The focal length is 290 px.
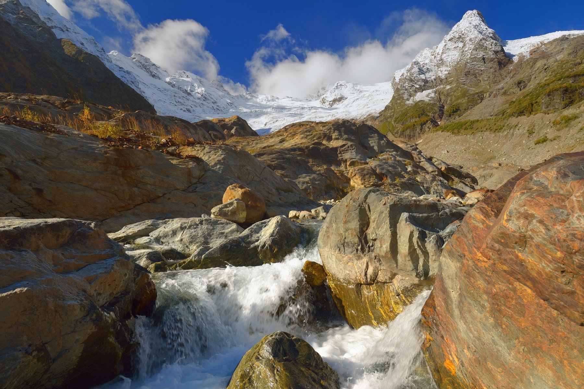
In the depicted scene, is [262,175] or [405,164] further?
[405,164]

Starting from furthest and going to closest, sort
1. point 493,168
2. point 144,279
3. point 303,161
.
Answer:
point 493,168 > point 303,161 > point 144,279

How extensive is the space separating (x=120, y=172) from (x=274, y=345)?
32.1ft

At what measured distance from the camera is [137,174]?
36.6 ft

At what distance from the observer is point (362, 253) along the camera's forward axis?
5.53m

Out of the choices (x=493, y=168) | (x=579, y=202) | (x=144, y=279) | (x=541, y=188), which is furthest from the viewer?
(x=493, y=168)

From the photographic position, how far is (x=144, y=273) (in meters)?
5.20

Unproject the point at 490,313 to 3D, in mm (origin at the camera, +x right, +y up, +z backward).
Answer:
(1944, -1162, -2807)

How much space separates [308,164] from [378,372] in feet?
58.5

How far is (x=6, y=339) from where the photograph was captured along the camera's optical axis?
2.94 meters

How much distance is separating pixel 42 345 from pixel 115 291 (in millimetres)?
1226

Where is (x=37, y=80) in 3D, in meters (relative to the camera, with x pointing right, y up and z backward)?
(-30.53, 13.64, -34.38)

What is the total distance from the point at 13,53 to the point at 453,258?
163 ft

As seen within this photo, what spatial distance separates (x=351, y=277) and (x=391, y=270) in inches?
39.6

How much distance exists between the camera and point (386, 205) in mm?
5312

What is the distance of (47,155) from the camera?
9.51 metres

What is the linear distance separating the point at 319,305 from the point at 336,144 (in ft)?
65.4

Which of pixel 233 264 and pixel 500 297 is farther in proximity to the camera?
pixel 233 264

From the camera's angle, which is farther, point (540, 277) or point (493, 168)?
point (493, 168)

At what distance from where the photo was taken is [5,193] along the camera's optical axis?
806 cm

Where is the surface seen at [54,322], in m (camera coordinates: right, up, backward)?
(-2.74, -1.49, -3.32)

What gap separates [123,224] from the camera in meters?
9.64

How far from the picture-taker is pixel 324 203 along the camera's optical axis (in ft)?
58.1
